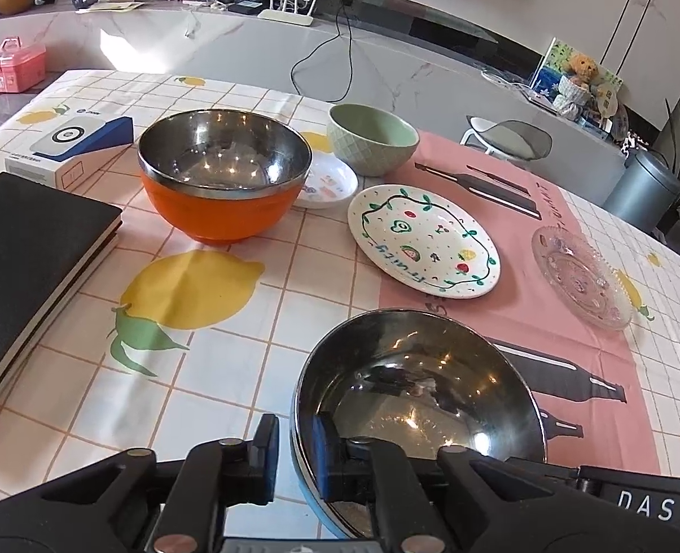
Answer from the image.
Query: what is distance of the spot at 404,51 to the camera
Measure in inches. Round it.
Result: It's roughly 53 in from the lens.
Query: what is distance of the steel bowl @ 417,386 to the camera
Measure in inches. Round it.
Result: It's roughly 8 in from the lens.
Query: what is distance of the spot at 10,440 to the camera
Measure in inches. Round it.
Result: It's roughly 6 in from the lens.
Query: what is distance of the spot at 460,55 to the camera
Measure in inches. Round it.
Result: It's roughly 60 in from the lens.
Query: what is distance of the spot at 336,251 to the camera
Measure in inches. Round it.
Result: It's roughly 13 in from the lens.
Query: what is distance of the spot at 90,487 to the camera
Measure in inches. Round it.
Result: It's roughly 3 in from the lens.
